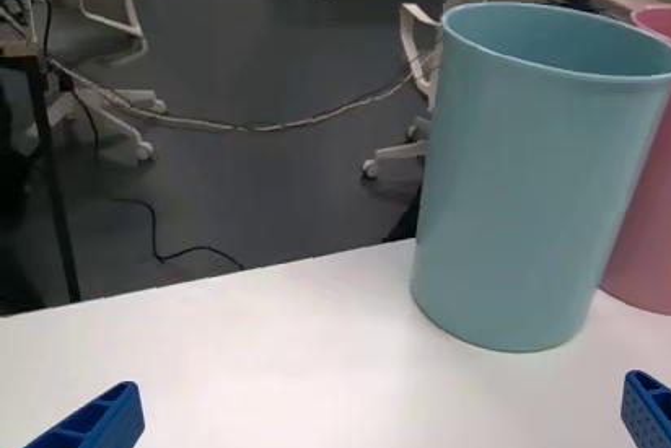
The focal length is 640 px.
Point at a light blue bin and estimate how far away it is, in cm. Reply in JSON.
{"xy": [536, 149], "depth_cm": 39.2}
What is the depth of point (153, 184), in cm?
223.1
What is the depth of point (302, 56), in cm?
355.3
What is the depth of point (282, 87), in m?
3.122
